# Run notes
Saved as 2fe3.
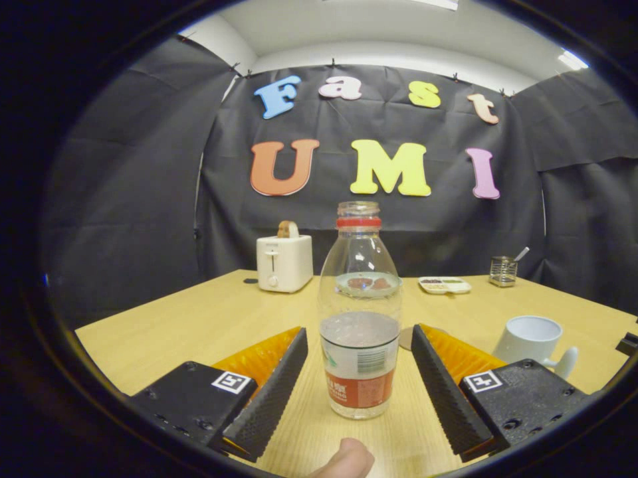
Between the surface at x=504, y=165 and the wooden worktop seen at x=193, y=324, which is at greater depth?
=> the surface at x=504, y=165
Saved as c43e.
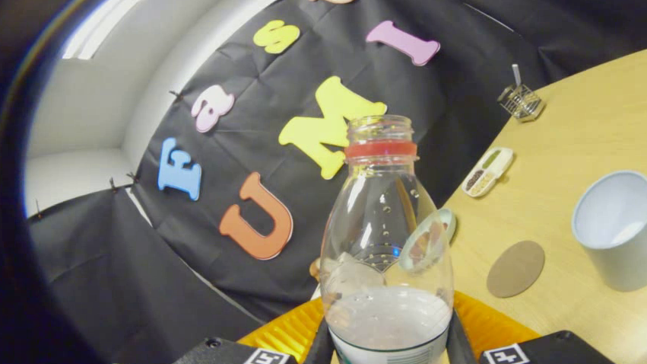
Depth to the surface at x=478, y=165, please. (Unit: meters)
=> 0.621 m
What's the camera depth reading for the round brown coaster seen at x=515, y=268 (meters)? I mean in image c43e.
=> 0.238 m
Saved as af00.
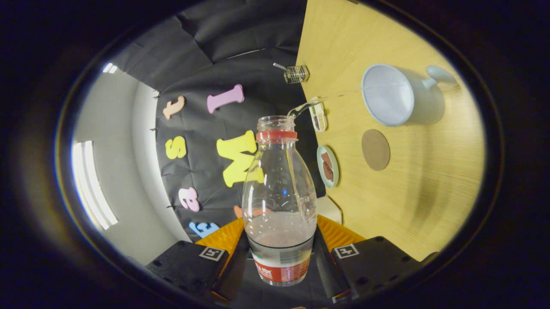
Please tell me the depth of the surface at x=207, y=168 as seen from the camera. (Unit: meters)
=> 0.852 m
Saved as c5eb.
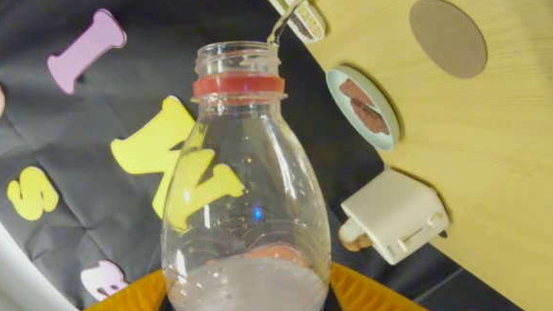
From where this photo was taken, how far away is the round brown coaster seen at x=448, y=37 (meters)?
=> 0.263 m
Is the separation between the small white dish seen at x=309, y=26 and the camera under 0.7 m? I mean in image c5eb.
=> yes
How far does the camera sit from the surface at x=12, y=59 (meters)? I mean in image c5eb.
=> 0.679 m
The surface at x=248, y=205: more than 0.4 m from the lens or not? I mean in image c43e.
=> yes
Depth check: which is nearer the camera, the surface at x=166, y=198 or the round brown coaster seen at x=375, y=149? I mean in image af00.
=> the round brown coaster seen at x=375, y=149
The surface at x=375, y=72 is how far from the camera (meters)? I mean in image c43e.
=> 0.829 m
